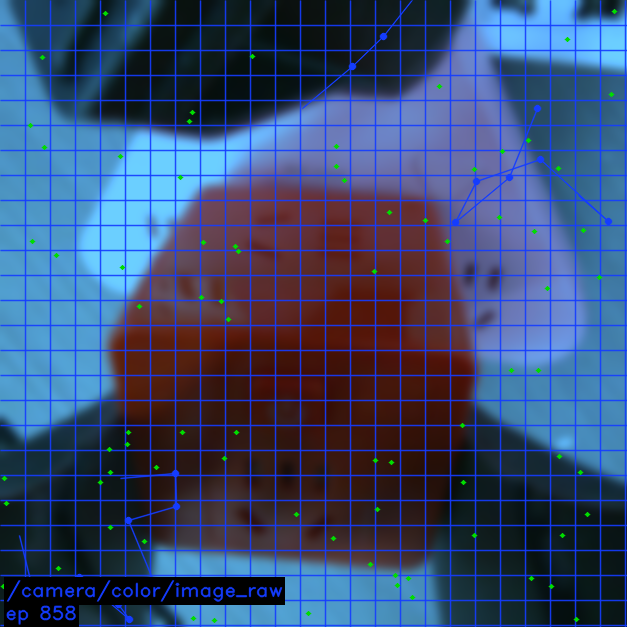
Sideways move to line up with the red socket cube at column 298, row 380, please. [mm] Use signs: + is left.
-2
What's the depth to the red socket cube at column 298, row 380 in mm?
89
